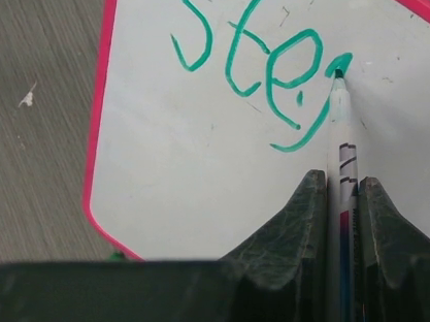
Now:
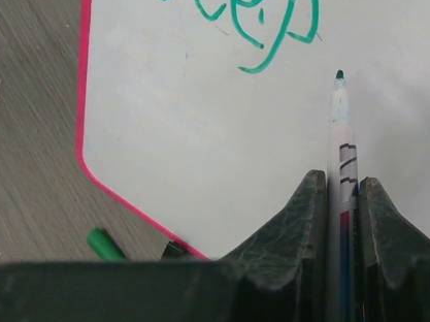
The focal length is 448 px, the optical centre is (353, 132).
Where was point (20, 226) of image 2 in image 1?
[36, 239]
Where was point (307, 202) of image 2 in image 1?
on the gripper
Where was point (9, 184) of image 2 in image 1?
[31, 193]
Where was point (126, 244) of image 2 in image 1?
hidden
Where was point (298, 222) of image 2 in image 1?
on the gripper
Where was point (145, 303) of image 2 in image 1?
on the gripper
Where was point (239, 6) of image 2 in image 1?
moved
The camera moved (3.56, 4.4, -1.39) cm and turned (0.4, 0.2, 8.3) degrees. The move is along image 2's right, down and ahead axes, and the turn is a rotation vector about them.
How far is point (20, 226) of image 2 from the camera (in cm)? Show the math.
Match in image 1: (36, 239)
Lens distortion: too large to triangulate
Estimated depth ≈ 35.4 cm
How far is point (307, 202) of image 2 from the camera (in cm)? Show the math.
Match in image 1: it moves with the camera, so can't triangulate
Estimated depth ≈ 11.6 cm
